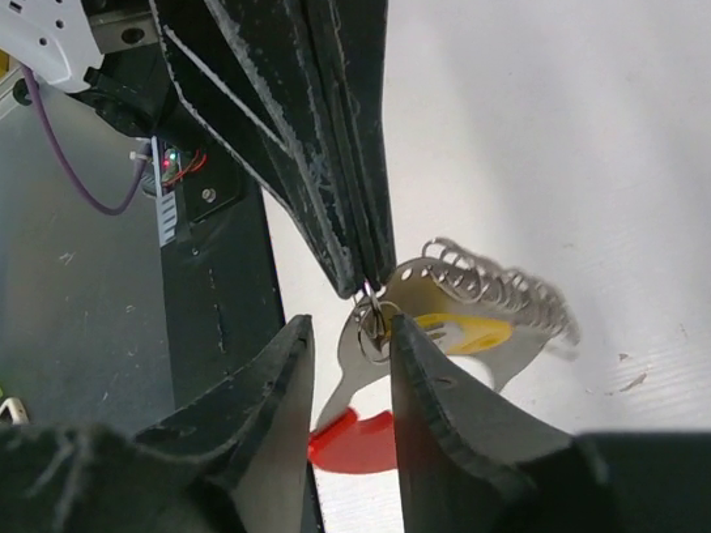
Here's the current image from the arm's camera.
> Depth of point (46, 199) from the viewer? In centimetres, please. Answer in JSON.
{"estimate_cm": 71.0}
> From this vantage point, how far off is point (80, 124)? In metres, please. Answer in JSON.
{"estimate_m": 0.713}
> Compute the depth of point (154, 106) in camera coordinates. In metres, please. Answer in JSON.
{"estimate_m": 0.533}
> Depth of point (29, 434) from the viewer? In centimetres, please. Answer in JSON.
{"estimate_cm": 3.3}
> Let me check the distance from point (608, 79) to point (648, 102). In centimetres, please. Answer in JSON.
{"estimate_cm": 3.3}
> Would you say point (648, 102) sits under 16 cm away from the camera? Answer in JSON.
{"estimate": false}
